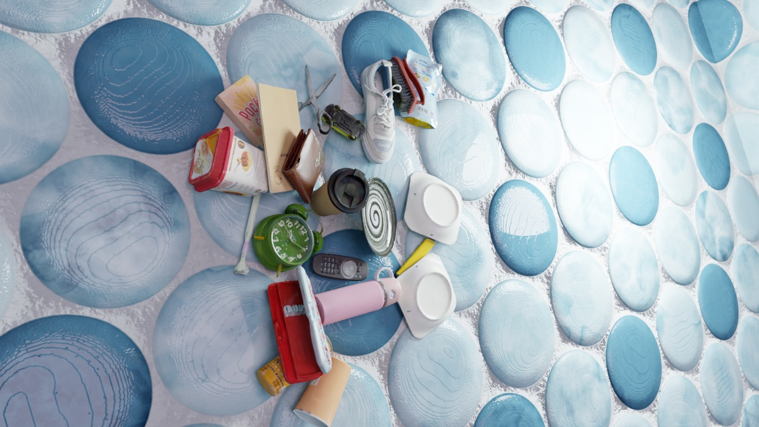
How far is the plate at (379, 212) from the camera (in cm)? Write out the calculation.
Opposite edges: (375, 176), (381, 256)
True span ≈ 17.6 cm
Apparent span = sqrt((381 - 375)^2 + (256 - 176)^2) = 80 px
Focal length ≈ 540 px
Depth = focal length * true span / apparent span = 540 * 17.6 / 80 = 118.8 cm
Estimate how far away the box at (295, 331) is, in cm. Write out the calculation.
Opposite edges: (297, 266), (325, 373)
True span ≈ 20.7 cm
Apparent span = sqrt((325 - 297)^2 + (373 - 266)^2) = 111 px
Depth = focal length * true span / apparent span = 540 * 20.7 / 111 = 100.7 cm
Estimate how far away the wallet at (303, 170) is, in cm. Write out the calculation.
Opposite edges: (310, 128), (306, 203)
True span ≈ 15.4 cm
Apparent span = sqrt((310 - 306)^2 + (203 - 128)^2) = 75 px
Depth = focal length * true span / apparent span = 540 * 15.4 / 75 = 110.9 cm
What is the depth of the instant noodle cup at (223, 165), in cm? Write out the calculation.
Opposite edges: (187, 178), (267, 178)
True span ≈ 15.1 cm
Apparent span = 267 - 187 = 80 px
Depth = focal length * true span / apparent span = 540 * 15.1 / 80 = 101.9 cm
